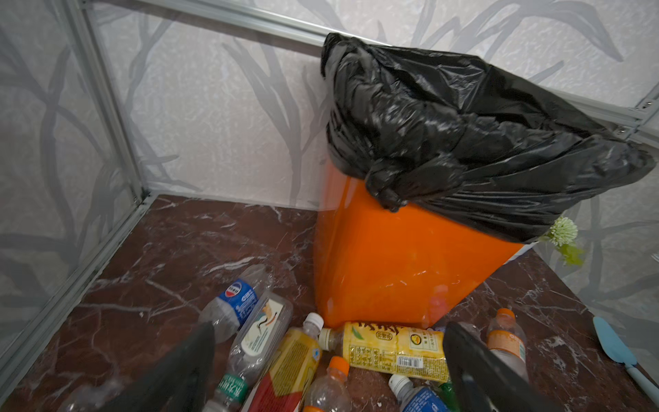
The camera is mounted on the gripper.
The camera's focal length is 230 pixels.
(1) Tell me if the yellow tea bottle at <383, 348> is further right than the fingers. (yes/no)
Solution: Yes
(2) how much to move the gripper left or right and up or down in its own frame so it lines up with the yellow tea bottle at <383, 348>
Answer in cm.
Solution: 8.5 right; 24.6 down
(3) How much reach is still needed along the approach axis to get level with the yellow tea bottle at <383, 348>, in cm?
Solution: 15.7
